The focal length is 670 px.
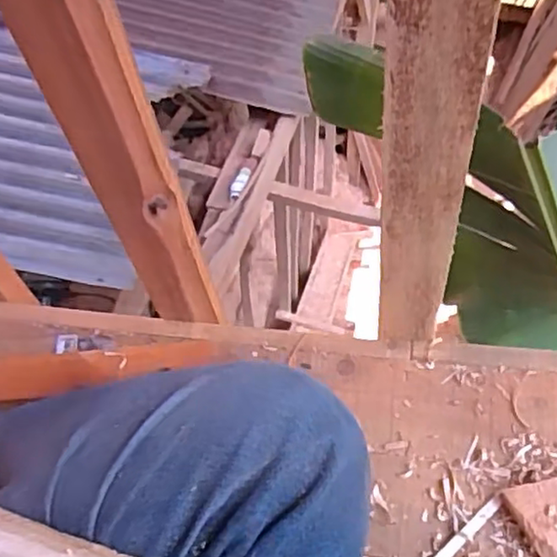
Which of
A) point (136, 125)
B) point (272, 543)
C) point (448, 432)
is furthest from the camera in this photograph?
point (448, 432)

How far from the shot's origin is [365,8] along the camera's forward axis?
8.914 ft

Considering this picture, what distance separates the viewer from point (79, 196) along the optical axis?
1.809m

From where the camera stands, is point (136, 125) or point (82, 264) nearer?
point (136, 125)

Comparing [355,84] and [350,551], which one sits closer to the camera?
[350,551]

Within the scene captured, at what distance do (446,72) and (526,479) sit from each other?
327 mm

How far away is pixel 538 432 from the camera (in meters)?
0.521

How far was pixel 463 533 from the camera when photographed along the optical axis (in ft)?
1.603

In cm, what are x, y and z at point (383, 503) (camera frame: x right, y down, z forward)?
(8.4, 18.0, 51.3)

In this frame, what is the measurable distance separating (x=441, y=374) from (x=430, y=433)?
0.054 meters

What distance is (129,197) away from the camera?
479 mm

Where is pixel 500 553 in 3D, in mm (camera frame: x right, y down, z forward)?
(169, 209, 478)

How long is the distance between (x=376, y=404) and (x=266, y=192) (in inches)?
58.19

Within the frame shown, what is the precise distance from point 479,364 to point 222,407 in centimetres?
30.8

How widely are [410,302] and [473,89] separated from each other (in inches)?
8.70

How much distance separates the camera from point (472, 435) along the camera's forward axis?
0.531 metres

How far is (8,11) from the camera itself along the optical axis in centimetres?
38.7

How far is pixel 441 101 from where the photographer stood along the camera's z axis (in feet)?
1.156

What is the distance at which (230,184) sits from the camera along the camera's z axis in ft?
6.368

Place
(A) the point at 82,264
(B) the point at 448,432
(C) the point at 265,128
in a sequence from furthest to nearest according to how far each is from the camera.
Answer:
(C) the point at 265,128
(A) the point at 82,264
(B) the point at 448,432

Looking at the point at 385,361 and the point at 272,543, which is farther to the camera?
the point at 385,361

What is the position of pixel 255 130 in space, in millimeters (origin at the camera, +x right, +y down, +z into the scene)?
(-62, -442, 2064)
